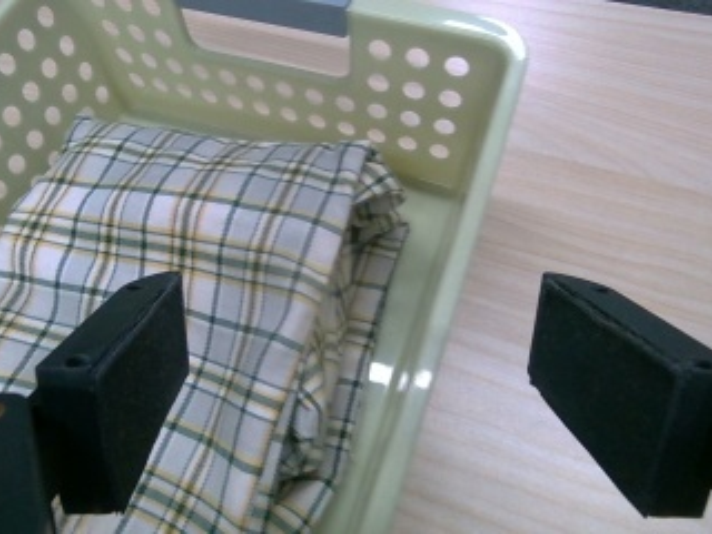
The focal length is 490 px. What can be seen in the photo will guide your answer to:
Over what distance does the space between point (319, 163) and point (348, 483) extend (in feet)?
0.410

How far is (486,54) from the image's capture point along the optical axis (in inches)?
6.85

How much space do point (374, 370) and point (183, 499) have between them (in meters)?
0.088

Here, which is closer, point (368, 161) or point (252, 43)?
point (368, 161)

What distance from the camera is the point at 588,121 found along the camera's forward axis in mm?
257

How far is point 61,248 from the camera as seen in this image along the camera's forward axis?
184mm

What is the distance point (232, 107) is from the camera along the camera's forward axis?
0.794 feet

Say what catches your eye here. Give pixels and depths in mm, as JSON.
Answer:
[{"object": "plaid cloth", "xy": [210, 301], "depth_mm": 178}, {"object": "basket", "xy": [448, 190], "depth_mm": 238}]

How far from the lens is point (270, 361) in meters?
0.161

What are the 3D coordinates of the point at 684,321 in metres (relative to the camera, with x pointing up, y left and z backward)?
(-0.023, -0.136, -0.213)

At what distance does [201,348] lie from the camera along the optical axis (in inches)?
6.79

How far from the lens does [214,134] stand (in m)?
0.259

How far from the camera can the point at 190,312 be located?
0.596ft

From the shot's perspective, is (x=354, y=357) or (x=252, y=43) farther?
(x=252, y=43)

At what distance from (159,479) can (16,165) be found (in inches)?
6.21

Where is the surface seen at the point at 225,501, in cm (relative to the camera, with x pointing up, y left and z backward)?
(-7.5, 4.2, -15.1)

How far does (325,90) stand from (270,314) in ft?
0.351

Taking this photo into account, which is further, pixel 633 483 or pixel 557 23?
pixel 557 23
